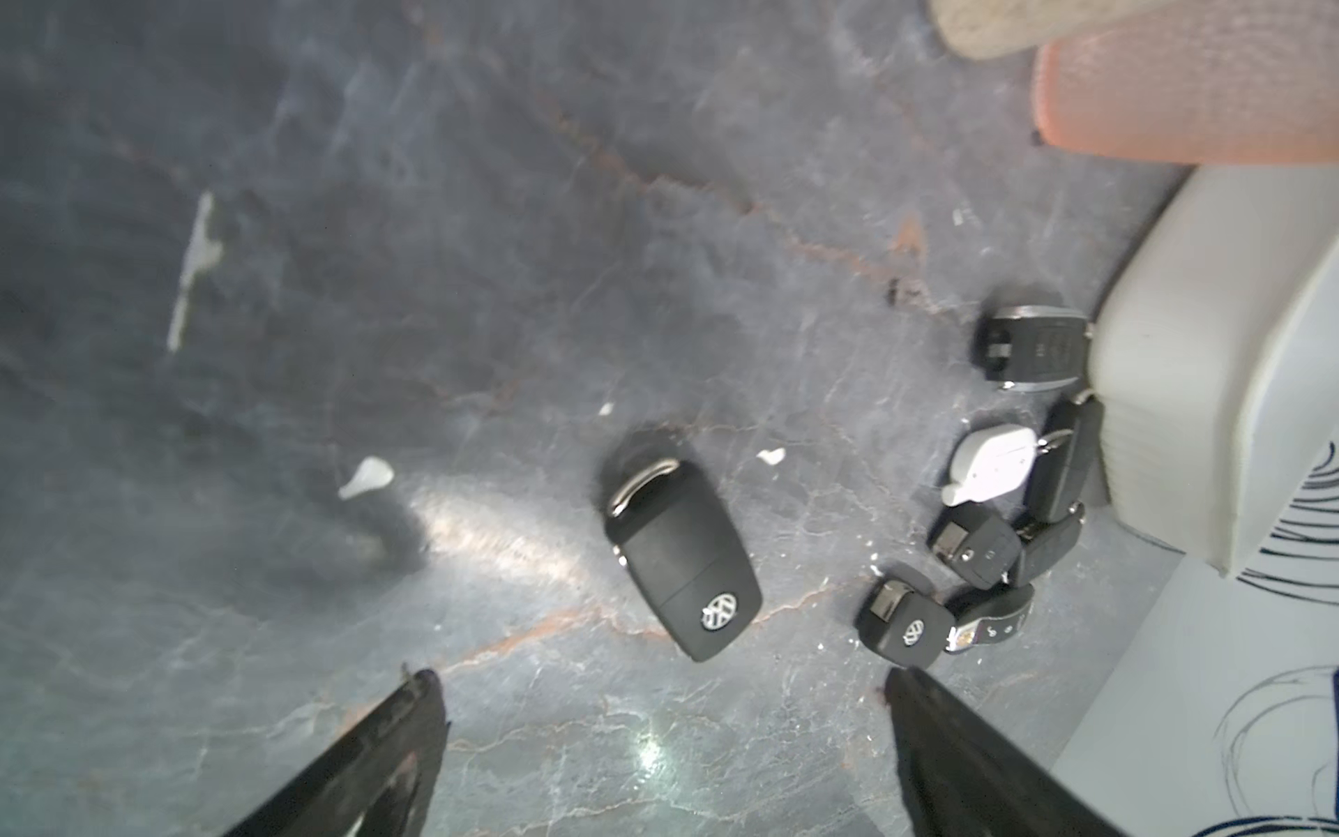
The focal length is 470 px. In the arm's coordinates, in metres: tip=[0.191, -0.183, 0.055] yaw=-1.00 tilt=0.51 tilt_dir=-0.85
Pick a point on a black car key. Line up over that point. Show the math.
Black car key: pixel (671, 533)
Going straight down, the gripper lands at: (582, 551)
Gap right in the image ≈ 0.020 m
Gap up in the image ≈ 0.009 m
Image right, in the arm's axes = (cos(yaw), sin(yaw)) = (cos(-1.00), sin(-1.00)) = (0.540, -0.841)
Image up, in the arm's axes = (-sin(yaw), cos(yaw)) = (0.841, 0.540)
Move = gap right · image right + gap up · image up = 0.020 · (0.540, -0.841) + 0.009 · (0.841, 0.540) = (0.018, -0.012) m
Goal = tip + move = (0.191, -0.183) + (0.018, -0.012) = (0.209, -0.195) m
Length of the move = √(0.018² + (-0.012)²) = 0.022 m
Lined up before the move (within 0.02 m)? 0.022 ≥ 0.02, so no
